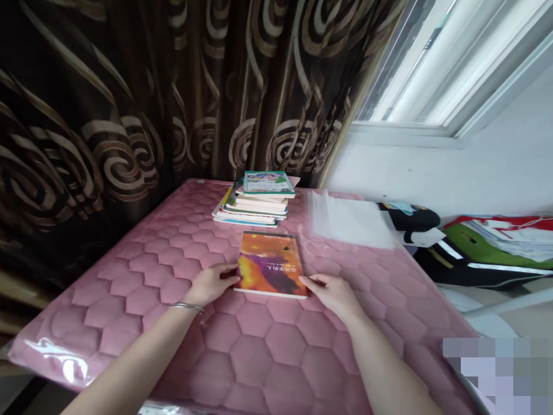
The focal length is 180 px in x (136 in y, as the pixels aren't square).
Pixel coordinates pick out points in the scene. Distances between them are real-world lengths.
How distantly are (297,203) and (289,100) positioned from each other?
477 millimetres

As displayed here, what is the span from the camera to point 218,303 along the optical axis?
347 millimetres

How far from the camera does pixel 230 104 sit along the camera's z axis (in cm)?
65.8

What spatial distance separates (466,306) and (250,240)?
4.736 feet

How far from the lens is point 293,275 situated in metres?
0.42

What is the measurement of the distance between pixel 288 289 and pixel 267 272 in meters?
0.06

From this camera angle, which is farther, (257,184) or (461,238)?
(461,238)

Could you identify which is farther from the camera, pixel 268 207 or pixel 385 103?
pixel 385 103

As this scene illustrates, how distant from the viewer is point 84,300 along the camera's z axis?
282mm

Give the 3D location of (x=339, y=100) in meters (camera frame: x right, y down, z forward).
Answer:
(0.196, -0.470, 0.658)

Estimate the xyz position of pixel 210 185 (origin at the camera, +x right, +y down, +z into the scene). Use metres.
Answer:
(-0.304, -0.131, 0.788)

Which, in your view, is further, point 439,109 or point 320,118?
point 439,109

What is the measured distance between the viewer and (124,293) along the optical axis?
31.5cm

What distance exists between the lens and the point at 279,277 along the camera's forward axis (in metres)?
0.41

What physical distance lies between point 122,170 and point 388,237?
780mm

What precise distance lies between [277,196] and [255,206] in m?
0.07

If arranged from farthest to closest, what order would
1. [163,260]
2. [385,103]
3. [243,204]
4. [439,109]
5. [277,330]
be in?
[385,103], [439,109], [243,204], [163,260], [277,330]

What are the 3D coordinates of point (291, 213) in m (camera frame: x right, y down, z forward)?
(0.048, 0.031, 0.694)

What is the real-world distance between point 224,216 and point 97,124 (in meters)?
0.43

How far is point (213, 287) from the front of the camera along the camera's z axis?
310 millimetres

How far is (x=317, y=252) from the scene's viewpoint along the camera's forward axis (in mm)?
529

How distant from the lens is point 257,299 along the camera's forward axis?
1.236 ft

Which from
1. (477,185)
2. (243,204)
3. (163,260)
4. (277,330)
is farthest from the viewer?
(477,185)
